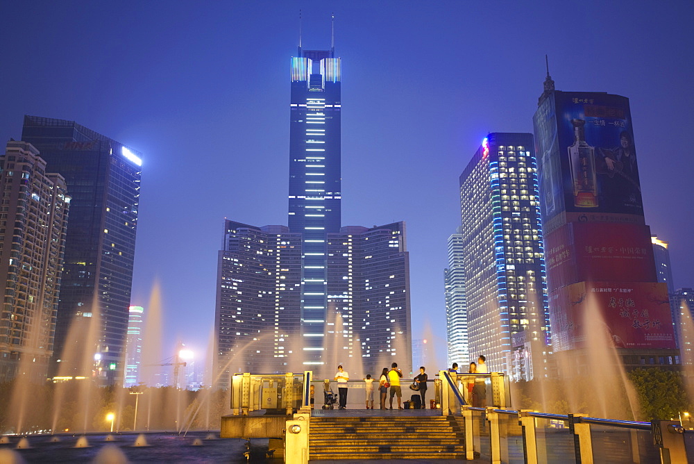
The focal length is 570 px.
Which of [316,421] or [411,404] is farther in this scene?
[411,404]

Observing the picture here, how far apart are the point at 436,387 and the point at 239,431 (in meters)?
8.22

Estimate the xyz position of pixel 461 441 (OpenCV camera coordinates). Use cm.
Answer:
(367, 673, 1845)

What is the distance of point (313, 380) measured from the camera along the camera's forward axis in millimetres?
24859

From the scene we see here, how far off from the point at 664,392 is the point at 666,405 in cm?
258

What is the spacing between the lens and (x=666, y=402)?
251 feet

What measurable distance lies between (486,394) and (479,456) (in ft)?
15.4

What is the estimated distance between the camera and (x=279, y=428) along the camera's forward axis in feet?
69.6

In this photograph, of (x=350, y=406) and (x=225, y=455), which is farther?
(x=350, y=406)

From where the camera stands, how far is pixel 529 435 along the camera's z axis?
37.5 feet

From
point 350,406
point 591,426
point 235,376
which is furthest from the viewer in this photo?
point 350,406

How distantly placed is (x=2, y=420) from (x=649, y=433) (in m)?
91.1

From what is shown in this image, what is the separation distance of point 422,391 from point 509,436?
44.9 ft

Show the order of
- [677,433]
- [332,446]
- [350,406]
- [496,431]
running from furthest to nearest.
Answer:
[350,406], [332,446], [496,431], [677,433]

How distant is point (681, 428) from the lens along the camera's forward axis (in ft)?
24.7

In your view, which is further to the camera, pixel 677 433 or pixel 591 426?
pixel 591 426

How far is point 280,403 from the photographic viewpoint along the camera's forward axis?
22.9 meters

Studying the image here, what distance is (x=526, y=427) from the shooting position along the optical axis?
37.8 feet

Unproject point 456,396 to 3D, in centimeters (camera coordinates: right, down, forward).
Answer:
(372, 558, 1942)

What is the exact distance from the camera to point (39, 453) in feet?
105

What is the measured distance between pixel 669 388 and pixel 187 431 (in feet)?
214

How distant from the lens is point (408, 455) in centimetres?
1786

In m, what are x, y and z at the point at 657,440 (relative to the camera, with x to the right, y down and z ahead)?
(4.16, 2.79, 7.68)
